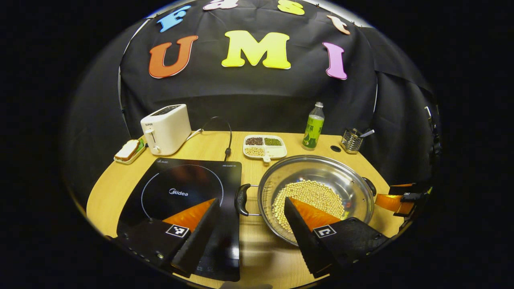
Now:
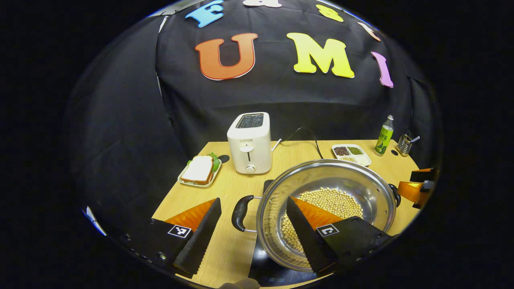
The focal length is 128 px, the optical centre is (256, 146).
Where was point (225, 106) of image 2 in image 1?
[161, 100]
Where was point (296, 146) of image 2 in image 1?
[213, 136]
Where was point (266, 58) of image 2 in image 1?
[200, 57]
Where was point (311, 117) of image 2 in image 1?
[234, 108]
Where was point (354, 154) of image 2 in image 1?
[268, 145]
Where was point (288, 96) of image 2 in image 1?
[212, 89]
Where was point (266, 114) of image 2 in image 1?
[183, 105]
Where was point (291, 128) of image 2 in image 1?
[215, 120]
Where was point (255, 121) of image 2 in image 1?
[168, 110]
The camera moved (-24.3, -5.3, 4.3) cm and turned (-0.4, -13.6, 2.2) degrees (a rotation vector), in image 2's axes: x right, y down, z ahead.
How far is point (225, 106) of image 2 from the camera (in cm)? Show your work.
In image 1: (161, 100)
Lens distortion: too large to triangulate
Depth ≈ 58.5 cm
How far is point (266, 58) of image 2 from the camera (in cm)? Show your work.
In image 1: (200, 57)
Lens distortion: too large to triangulate
Depth ≈ 45.8 cm
